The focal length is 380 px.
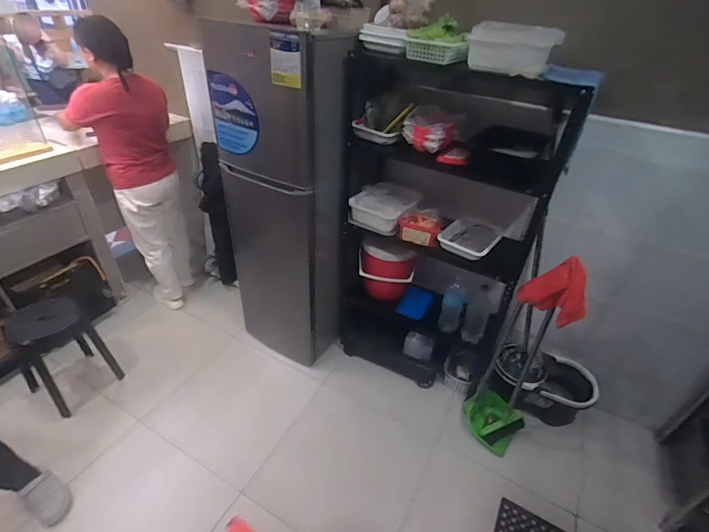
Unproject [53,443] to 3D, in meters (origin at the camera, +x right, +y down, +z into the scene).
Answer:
(-1.236, 0.728, 1.554)

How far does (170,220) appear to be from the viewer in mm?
2162

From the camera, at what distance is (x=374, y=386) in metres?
1.798

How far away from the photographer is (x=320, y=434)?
1.665m

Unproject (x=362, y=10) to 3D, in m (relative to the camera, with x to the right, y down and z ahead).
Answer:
(0.031, -0.927, 1.375)

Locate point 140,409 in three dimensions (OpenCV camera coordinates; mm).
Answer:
(-965, 649, 1710)

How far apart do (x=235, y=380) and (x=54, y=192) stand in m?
1.212

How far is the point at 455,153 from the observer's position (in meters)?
1.329

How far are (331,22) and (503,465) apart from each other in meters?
1.859

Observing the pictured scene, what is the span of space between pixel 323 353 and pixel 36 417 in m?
1.297

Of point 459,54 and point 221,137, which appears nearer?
point 459,54

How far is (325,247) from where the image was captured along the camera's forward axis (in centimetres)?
168.5

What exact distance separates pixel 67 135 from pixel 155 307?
0.996 m

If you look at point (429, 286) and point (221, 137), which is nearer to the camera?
point (221, 137)

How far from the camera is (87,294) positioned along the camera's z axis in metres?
2.017

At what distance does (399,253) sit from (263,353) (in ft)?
2.957

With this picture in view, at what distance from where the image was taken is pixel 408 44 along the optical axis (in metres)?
1.190

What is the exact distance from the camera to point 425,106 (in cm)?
160.9

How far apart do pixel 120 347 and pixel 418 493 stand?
168.6cm

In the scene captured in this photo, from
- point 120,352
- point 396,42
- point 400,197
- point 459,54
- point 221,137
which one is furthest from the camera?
point 120,352

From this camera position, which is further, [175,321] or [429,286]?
[175,321]

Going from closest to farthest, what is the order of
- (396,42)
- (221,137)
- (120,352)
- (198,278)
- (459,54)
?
(459,54), (396,42), (221,137), (120,352), (198,278)

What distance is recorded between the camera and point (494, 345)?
67.87 inches
